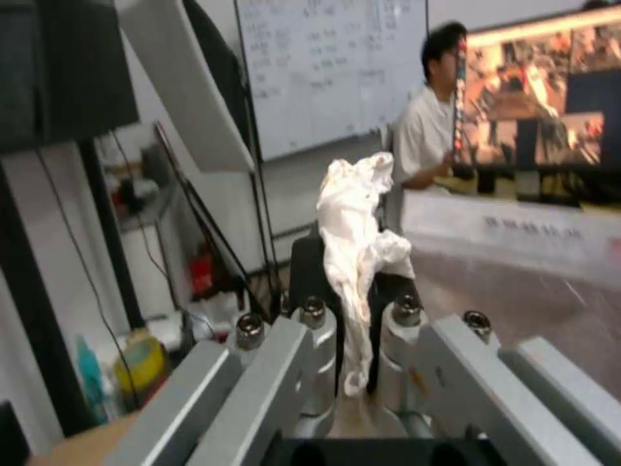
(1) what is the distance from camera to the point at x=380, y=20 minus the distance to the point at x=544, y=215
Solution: 2.428 meters
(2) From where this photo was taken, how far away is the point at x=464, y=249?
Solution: 0.242 meters
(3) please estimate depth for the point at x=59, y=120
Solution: 0.625 meters
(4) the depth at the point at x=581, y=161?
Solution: 1.015 meters
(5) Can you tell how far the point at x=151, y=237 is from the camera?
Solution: 1.640 meters
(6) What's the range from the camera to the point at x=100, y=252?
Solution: 1.110 meters
